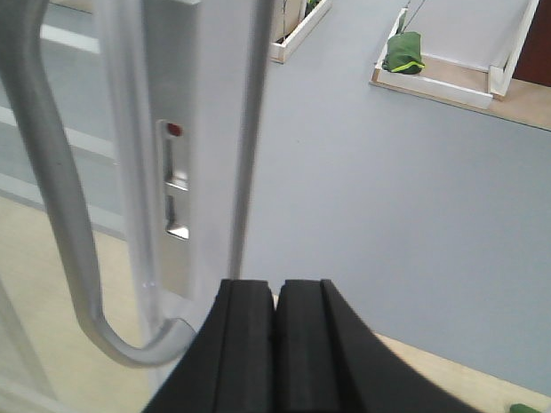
**Need the farther of the single curved grey metal handle at (58, 199) and point (517, 115) from the camera.**
point (517, 115)

**how far away is the narrow metal lock plate at (173, 192) from the single curved grey metal handle at (58, 199)
Measure in millimetres.**
65 millimetres

**Checking: how far is the narrow metal lock plate at (173, 192) from my camera right now? Measure in millimetres.**
278 millimetres

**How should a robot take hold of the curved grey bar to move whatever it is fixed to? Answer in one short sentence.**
Close the fingers firmly around the straight part of the bar, then pull or push slowly and steadily.

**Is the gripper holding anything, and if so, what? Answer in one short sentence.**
No, the gripper does not appear to be holding anything.

**Measure the straight-line distance from point (132, 146) to point (207, 73). Measure in millimetres.**
68 millimetres

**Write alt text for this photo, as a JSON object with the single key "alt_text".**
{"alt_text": "Black gripper fingers at the bottom of the view, near a curved grey handle and a pale door edge with a metal lock plate."}

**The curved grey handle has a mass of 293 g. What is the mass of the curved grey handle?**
293 g

